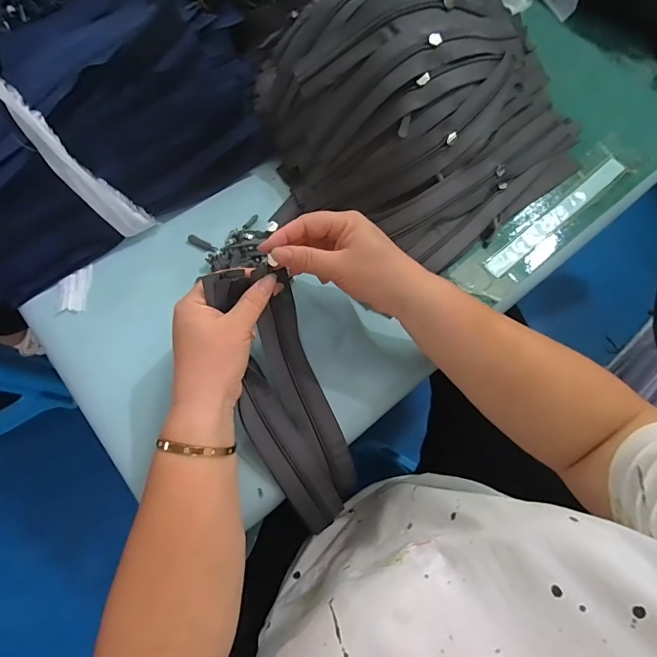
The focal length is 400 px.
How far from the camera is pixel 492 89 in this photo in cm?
39.4

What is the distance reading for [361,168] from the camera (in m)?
0.382

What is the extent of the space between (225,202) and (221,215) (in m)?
0.017

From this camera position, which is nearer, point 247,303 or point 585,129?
point 247,303

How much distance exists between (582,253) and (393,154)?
1052mm

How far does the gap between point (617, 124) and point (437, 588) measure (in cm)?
53.4

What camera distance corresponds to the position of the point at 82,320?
0.397 m

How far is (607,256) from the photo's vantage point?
1161mm

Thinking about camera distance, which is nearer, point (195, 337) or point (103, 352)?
point (195, 337)

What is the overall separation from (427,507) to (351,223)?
0.236 meters

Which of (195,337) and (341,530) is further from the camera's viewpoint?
(341,530)

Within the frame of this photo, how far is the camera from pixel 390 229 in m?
0.391

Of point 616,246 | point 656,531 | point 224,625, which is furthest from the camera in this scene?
point 616,246

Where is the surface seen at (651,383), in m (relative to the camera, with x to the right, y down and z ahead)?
(0.785, 0.134, 0.982)

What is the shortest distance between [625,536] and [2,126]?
558 mm

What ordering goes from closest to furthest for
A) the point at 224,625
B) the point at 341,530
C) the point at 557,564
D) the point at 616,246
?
1. the point at 557,564
2. the point at 224,625
3. the point at 341,530
4. the point at 616,246

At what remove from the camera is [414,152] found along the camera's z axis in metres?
0.375

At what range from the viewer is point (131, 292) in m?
0.412

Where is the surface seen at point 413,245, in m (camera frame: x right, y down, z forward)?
(0.085, -0.083, 0.402)

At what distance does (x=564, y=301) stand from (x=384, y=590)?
47.29 inches

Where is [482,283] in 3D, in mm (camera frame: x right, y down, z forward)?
(161, -47, 419)

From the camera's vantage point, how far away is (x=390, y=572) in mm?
256

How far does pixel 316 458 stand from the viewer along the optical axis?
1.202 ft
